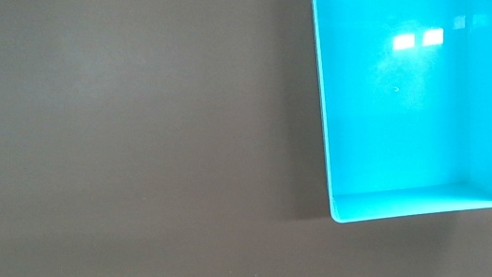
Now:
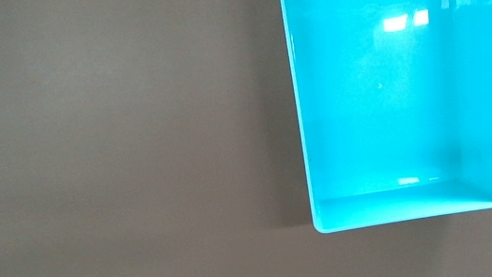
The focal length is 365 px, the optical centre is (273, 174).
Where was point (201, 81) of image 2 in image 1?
[230, 75]
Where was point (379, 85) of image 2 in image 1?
[397, 89]
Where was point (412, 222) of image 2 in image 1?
[421, 220]
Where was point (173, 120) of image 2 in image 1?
[200, 111]
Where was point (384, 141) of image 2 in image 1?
[398, 141]
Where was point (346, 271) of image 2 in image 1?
[356, 265]
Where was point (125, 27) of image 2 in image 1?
[162, 21]
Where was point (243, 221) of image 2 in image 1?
[260, 211]
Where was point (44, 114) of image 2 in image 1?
[79, 98]
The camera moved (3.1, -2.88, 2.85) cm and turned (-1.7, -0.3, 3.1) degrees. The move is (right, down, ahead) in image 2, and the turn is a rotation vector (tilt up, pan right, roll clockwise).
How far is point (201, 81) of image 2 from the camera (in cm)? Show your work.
In image 1: (230, 75)
Lens distortion: small
Without the rotation = (230, 75) rotated by (1.7, 0.3, -3.1) degrees = (226, 66)
Parallax in x = 226 − 201 = 25 px
Pixels from centre = 226 − 273 = -47 px
Depth = (focal length × move right − pixels from centre × move ahead) ÷ parallax = (365 × 3.1 − (-47) × 2.85) ÷ 25 = (1131.5 − (-133.95)) ÷ 25 = 1265.45 ÷ 25 = 50.6 cm
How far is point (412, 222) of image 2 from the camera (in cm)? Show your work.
In image 1: (421, 220)
Lens distortion: small
Without the rotation = (421, 220) rotated by (1.7, 0.3, -3.1) degrees = (425, 201)
Parallax in y = 201 − 222 = -21 px
Pixels from centre = 201 − 174 = 27 px
Depth = (focal length × move down − pixels from centre × move ahead) ÷ parallax = (365 × (-2.88) − 27 × 2.85) ÷ (-21) = (-1051.2 − 76.95) ÷ (-21) = -1128.15 ÷ (-21) = 53.7 cm
